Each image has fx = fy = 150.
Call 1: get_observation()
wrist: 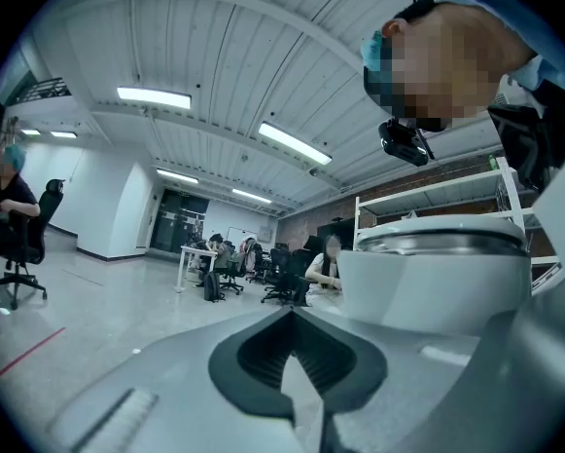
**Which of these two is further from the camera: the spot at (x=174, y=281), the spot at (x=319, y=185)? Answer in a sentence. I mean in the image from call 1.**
The spot at (x=319, y=185) is farther.

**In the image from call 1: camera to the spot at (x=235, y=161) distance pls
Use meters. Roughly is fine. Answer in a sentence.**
The depth is 3.3 m.

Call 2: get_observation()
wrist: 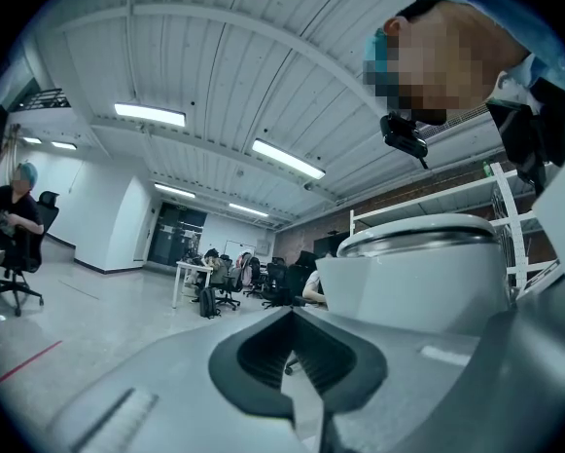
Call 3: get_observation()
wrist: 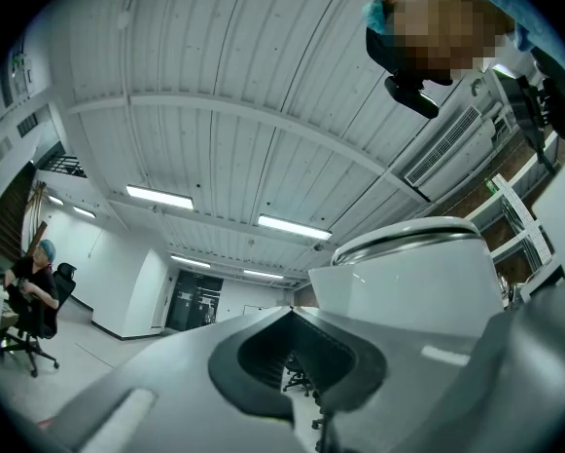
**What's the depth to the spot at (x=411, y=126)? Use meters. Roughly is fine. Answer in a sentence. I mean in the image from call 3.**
The depth is 1.1 m.

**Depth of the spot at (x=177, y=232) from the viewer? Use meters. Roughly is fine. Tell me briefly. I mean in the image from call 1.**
Somewhere near 4.4 m.

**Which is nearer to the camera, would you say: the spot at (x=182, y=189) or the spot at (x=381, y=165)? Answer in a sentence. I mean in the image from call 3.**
The closer one is the spot at (x=381, y=165).

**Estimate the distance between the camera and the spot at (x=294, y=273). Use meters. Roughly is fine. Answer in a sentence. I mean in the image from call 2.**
The depth is 1.5 m.

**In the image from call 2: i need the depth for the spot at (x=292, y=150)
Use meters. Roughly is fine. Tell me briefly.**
About 2.4 m.

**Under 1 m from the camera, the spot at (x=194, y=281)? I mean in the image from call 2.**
no

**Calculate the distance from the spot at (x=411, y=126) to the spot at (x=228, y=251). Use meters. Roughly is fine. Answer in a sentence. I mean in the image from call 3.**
I get 4.5 m.

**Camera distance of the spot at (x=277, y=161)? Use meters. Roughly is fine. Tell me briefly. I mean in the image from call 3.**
1.8 m from the camera.

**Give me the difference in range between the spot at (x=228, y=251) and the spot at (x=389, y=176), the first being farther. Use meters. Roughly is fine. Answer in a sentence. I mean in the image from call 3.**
That's about 2.5 m.

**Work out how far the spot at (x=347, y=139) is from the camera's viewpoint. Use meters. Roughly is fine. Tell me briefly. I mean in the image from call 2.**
1.9 m or so.

